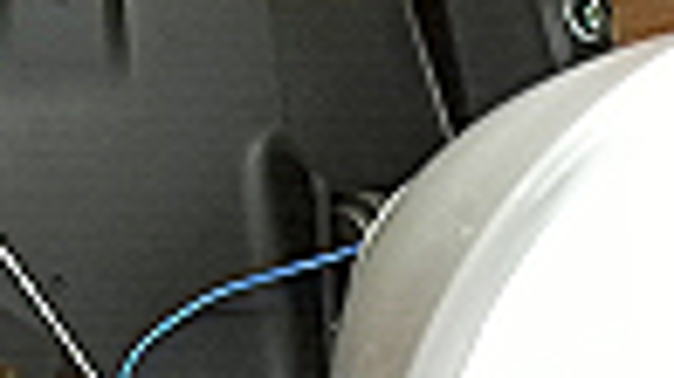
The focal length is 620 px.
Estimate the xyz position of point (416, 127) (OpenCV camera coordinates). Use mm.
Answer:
(72, -59, 599)

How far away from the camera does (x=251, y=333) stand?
16.92 inches

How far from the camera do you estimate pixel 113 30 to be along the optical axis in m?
0.442

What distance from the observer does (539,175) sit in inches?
5.71

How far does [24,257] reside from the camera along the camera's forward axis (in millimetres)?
376

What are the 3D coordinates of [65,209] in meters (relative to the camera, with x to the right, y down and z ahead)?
(-0.180, 0.014, 0.396)

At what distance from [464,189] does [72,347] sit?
11.63 inches

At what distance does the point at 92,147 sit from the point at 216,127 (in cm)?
9.4

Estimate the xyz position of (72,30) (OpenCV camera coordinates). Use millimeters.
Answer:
(-192, -115, 426)

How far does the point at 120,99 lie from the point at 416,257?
313mm

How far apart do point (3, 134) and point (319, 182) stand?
218mm

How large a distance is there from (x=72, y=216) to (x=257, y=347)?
15.4 centimetres

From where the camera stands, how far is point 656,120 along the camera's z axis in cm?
15.3

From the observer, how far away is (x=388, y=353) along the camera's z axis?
0.179 m

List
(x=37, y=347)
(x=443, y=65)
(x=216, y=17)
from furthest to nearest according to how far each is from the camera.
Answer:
(x=443, y=65)
(x=216, y=17)
(x=37, y=347)

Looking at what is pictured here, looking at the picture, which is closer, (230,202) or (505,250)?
(505,250)

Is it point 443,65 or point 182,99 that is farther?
point 443,65

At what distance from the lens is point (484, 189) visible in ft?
0.543

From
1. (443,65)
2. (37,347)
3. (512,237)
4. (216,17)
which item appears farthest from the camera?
(443,65)

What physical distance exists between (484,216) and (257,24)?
0.386 m

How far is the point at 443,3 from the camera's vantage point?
621mm

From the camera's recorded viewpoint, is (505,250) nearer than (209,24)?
Yes

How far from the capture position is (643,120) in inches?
5.97
